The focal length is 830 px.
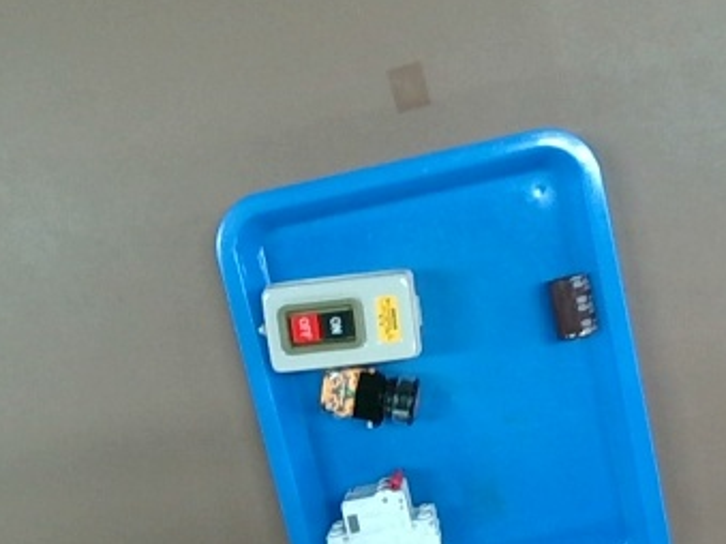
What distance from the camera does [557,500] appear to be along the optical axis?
58.6 cm

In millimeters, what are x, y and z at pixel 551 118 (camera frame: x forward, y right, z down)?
(578, 131, -104)

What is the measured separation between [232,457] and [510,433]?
20.5 centimetres

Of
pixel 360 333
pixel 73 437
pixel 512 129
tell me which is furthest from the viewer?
pixel 73 437

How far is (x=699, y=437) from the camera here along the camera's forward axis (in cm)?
57.4

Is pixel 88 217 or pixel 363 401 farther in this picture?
pixel 88 217

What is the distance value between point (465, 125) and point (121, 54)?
24.2 centimetres

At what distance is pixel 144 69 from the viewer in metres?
0.607

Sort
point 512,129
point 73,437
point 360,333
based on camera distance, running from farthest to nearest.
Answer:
point 73,437
point 512,129
point 360,333

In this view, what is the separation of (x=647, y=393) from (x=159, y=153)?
38.5 cm

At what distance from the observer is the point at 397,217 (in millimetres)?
591

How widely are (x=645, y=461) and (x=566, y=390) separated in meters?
0.075

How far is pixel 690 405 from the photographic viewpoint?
0.574 metres

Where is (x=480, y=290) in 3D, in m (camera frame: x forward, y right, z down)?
(0.586, 0.084, 0.014)

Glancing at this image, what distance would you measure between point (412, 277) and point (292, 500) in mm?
177

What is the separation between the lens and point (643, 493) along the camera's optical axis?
0.552m

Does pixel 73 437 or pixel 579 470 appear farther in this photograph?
pixel 73 437

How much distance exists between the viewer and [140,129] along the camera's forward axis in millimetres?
608

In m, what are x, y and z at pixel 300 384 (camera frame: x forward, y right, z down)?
(0.594, -0.044, 0.081)

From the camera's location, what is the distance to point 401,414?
56.7 cm

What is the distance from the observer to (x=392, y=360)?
0.545 metres

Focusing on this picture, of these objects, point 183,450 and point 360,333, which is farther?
point 183,450

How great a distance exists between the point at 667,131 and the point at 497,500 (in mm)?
287
